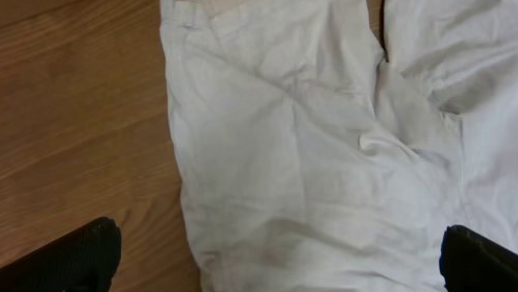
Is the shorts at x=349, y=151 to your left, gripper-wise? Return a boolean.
false
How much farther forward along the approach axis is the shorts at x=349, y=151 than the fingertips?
10.4in
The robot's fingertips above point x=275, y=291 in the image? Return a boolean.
true
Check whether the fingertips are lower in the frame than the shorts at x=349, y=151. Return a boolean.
true
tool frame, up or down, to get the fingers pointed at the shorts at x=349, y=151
down
